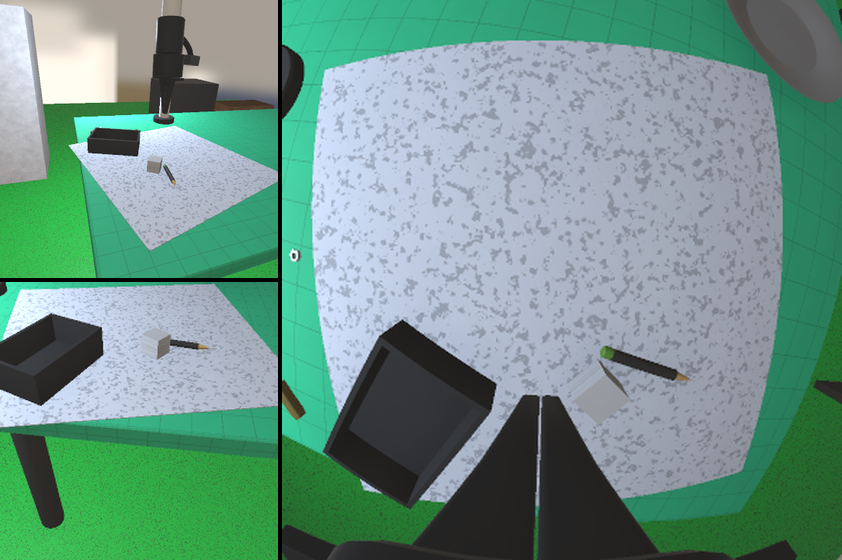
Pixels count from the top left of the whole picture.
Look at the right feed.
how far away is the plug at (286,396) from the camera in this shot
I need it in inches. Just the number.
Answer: 9.0
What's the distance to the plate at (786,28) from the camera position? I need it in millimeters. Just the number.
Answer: 228
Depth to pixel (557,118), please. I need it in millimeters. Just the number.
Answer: 229
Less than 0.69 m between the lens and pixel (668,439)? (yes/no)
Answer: Yes.
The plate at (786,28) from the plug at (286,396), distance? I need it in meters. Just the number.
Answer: 0.656
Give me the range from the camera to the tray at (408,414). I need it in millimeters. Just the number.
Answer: 249
